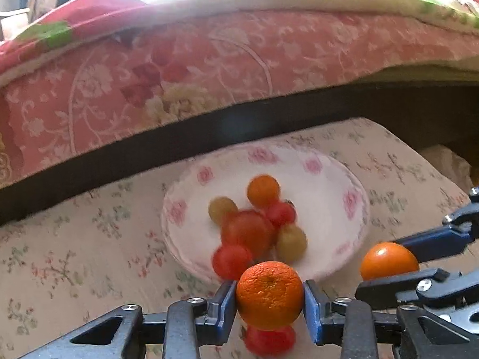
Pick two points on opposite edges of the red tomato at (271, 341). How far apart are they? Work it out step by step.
Actual size ~ 3.5 cm
Edges: (243, 341), (295, 341)
Size in pixels = 295 - 243 = 52 px
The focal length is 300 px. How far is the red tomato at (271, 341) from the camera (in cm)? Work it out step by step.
Depth = focal length * actual size / size in pixels = 300 * 3.5 / 52 = 20.2 cm
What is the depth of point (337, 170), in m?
0.296
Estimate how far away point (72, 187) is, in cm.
31.1
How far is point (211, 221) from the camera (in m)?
0.279
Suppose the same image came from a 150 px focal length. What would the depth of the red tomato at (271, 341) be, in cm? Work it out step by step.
Depth = focal length * actual size / size in pixels = 150 * 3.5 / 52 = 10.1 cm
